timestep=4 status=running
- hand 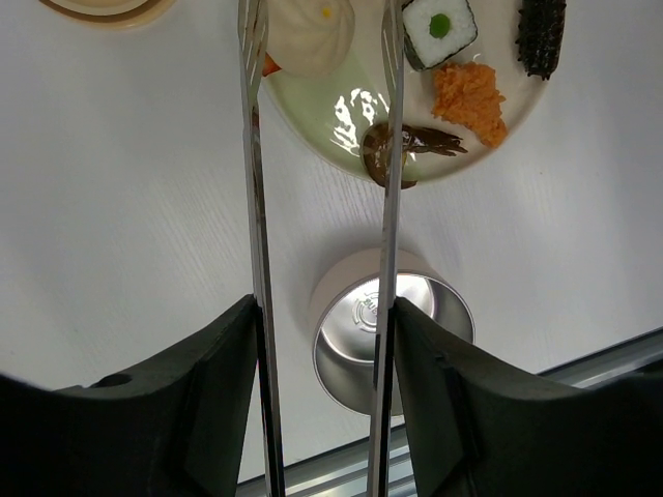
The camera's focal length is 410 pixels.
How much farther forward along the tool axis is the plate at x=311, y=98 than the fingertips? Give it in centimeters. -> 17.6 cm
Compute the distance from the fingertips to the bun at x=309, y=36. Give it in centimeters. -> 15.7 cm
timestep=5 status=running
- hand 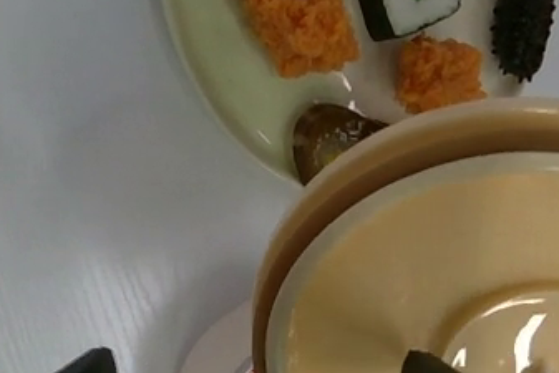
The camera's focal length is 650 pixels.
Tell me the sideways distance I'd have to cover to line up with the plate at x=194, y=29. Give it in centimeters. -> Left by 3.2 cm
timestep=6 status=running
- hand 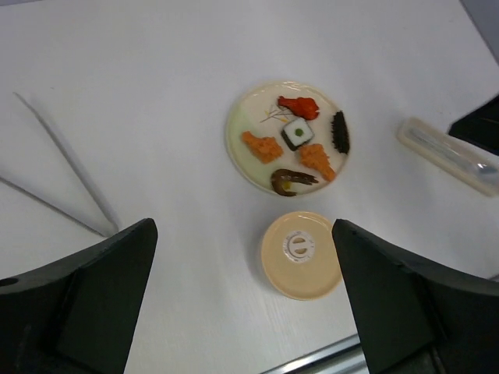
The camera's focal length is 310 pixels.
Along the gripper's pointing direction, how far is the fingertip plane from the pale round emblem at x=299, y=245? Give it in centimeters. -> 11.9 cm
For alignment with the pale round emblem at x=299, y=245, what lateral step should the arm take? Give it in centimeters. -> Right by 6.4 cm
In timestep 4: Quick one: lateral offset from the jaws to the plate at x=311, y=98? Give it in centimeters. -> Left by 1.4 cm
